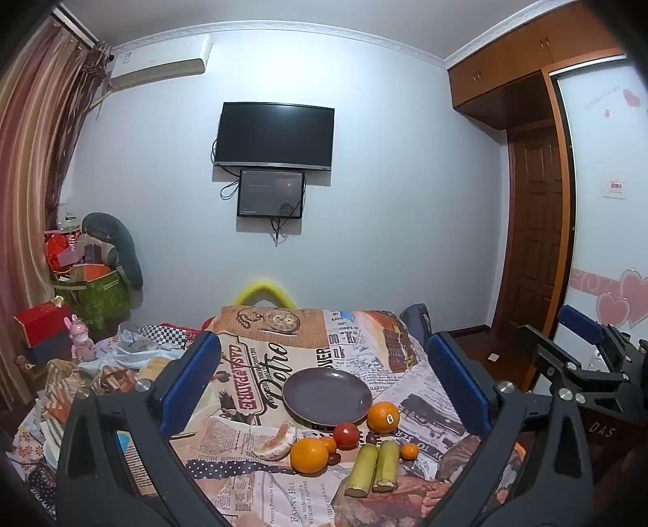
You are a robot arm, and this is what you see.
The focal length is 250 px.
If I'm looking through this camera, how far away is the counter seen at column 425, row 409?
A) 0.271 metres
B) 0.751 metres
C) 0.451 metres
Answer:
C
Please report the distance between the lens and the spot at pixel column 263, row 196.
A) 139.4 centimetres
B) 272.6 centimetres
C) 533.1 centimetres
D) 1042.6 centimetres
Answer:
A
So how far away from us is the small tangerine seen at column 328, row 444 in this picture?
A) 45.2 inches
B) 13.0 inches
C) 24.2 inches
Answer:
B
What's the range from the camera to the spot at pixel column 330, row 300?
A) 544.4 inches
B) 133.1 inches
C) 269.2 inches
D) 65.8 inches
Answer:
D
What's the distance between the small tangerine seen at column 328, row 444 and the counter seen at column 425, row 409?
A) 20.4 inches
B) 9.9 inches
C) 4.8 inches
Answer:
B
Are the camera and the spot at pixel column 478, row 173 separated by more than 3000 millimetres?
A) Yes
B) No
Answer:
B
